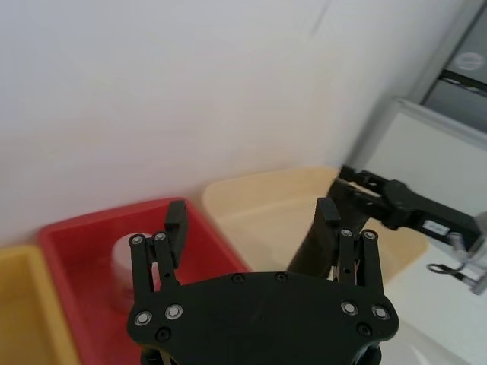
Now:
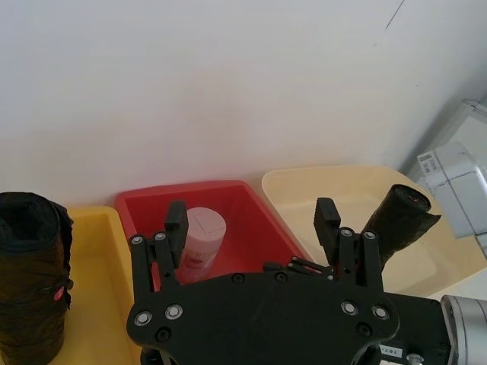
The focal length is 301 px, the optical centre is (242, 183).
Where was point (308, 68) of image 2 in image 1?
[238, 80]
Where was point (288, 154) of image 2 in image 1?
[228, 165]
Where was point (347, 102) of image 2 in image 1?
[282, 109]
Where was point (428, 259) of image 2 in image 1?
hidden
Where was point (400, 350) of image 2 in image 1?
out of view
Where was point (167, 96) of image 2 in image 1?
[84, 121]
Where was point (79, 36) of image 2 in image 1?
out of view
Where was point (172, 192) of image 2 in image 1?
[104, 220]
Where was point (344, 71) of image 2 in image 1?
[275, 80]
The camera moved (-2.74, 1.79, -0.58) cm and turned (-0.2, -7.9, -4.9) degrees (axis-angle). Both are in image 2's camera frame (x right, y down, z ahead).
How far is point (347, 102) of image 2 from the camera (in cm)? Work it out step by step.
Same point in image 1: (282, 109)
Lens distortion: small
Corrected for the turn = (282, 109) rotated by (0.2, 7.9, 4.9) degrees = (332, 111)
Parallax in x = 332 - 347 = -15 px
Pixels from centre = 332 - 242 = 90 px
Depth = (focal length * move right - pixels from centre * move ahead) / parallax = (301 * (-2.74) - 90 * (-0.58)) / (-15) = (-824.74 - (-52.2)) / (-15) = -772.54 / (-15) = 51.5 cm
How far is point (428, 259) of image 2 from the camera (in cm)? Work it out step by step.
Same point in image 1: hidden, so can't triangulate
Depth by eye: about 59.8 cm
